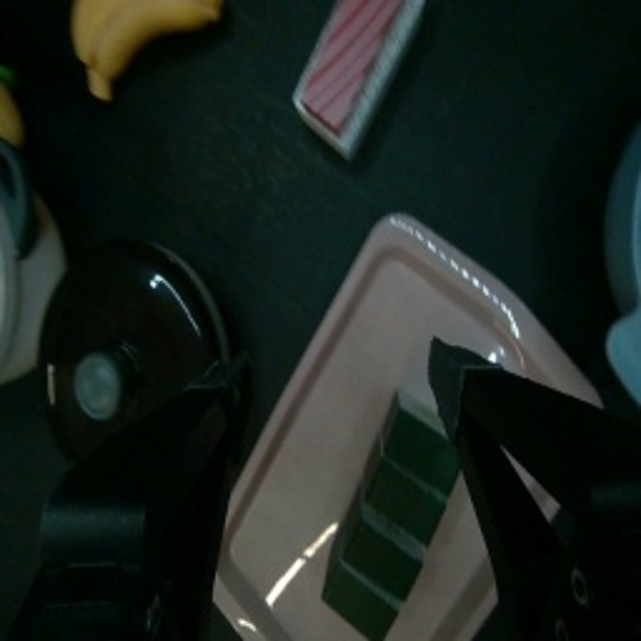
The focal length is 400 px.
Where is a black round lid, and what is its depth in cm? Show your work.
Position in the image: (113, 339)
Edge pixels: (46, 380), (199, 280)
Apparent size = √((199 - 46)² + (380 - 280)²) = 183 px
Real size ≈ 9.9 cm
Distance from the camera = focal length × real size / apparent size = 400 × 9.9 / 183 = 21.6 cm
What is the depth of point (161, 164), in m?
0.233
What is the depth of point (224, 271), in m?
0.232
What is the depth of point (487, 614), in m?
0.216
